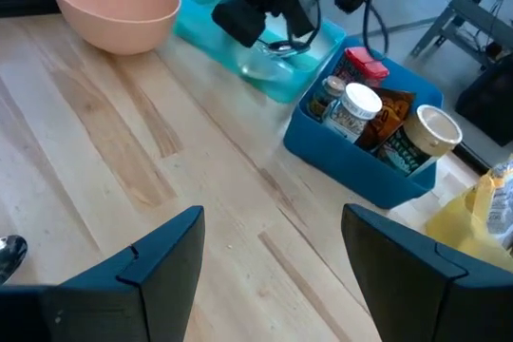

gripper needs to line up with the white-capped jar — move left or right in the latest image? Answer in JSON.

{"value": "right"}

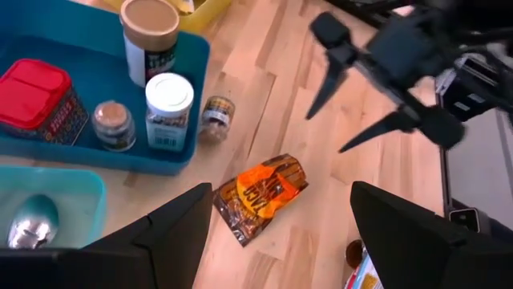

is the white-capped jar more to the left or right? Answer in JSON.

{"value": "left"}

